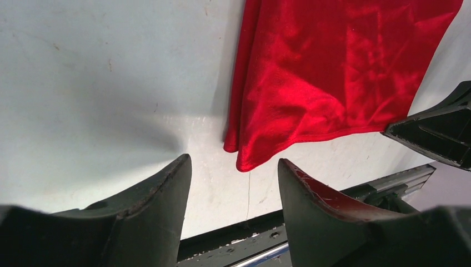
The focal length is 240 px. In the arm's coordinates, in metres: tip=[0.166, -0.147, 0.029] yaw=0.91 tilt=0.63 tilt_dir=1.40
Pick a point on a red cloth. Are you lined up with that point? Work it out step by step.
Red cloth: at (334, 55)
Going straight down, the gripper lands at: (216, 145)
Gap right in the image ~ 0.103 m
Gap up in the image ~ 0.046 m
Image right, in the arm's axes = (cos(yaw), sin(yaw)) = (cos(0.91), sin(0.91)) = (0.614, 0.790)
Image up, in the arm's axes = (-sin(yaw), cos(yaw)) = (-0.790, 0.614)
Move = gap right * image right + gap up * image up = 0.103 * (0.614, 0.790) + 0.046 * (-0.790, 0.614) = (0.027, 0.110) m
Target = tip + move = (0.166, -0.147) + (0.027, 0.110) = (0.193, -0.037) m
Length of the move = sqrt(0.027**2 + 0.110**2) = 0.113 m
Lined up (within 0.02 m)? 0.113 >= 0.02, so no
